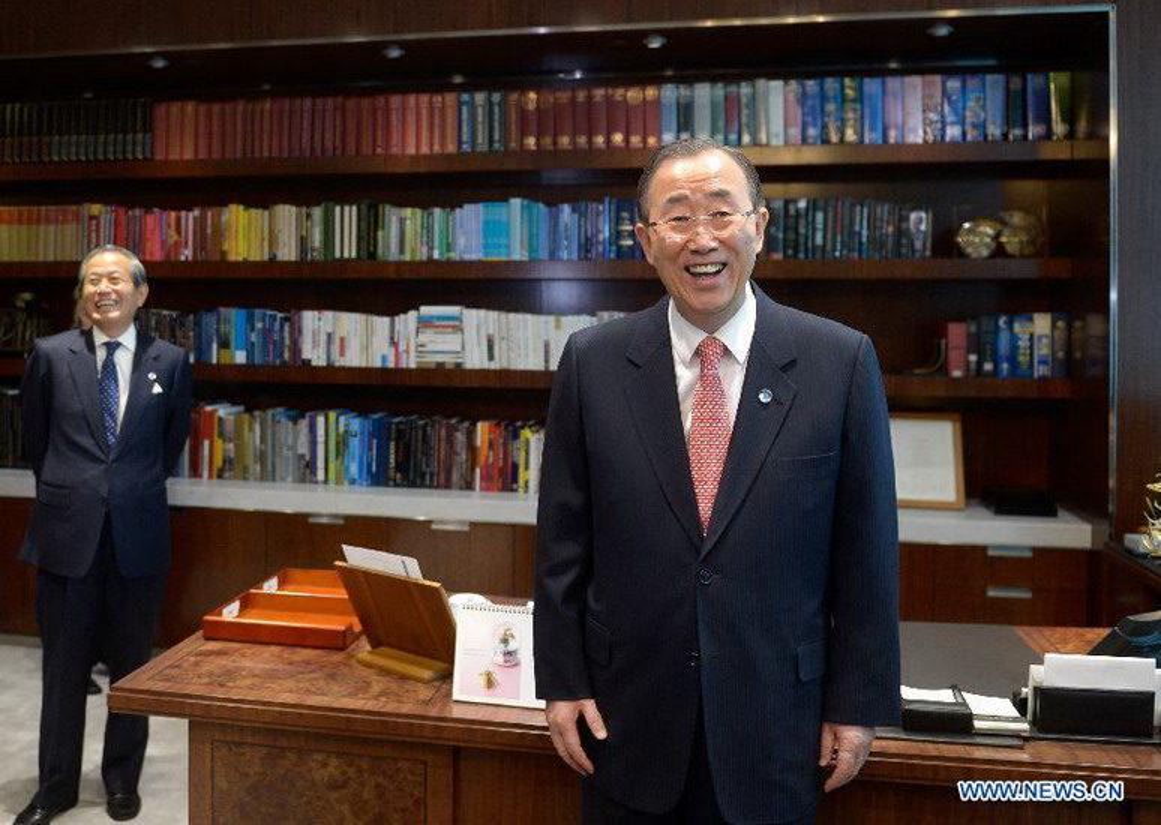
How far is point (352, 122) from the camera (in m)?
3.863
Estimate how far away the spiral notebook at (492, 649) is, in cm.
169.7
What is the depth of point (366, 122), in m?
3.855
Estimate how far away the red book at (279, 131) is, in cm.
390.2
